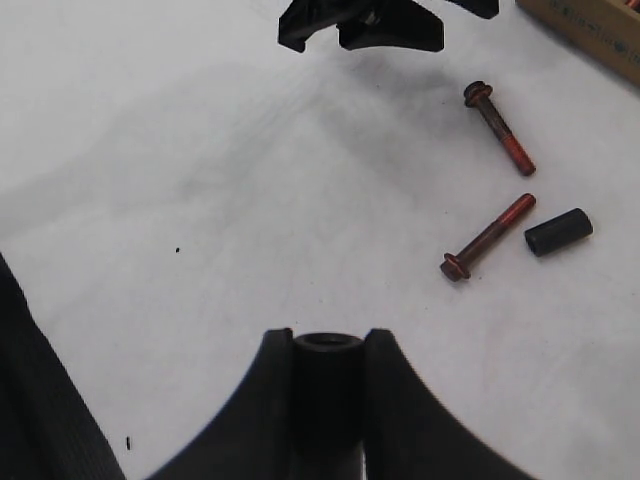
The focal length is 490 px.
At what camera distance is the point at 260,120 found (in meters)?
0.398

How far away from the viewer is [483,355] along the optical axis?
29.6 centimetres

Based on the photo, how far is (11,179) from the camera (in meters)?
0.454

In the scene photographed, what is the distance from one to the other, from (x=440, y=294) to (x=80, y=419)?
10.67 inches

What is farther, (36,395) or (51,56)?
(51,56)

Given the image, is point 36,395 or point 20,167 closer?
point 36,395

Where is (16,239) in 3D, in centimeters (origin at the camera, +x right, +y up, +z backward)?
(-26.8, -1.7, -42.9)

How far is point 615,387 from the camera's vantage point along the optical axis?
0.272 metres

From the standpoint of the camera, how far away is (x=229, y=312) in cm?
35.1

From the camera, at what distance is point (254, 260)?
1.175 feet

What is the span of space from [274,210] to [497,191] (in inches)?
6.22

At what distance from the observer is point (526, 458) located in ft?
0.896

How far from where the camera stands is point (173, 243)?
1.255 ft

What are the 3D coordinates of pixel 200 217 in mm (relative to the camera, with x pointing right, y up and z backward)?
(-97, 2, -384)

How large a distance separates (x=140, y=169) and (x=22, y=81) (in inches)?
7.56

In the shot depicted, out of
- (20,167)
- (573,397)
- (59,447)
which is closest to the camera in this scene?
(573,397)

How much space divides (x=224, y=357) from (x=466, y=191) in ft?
0.659
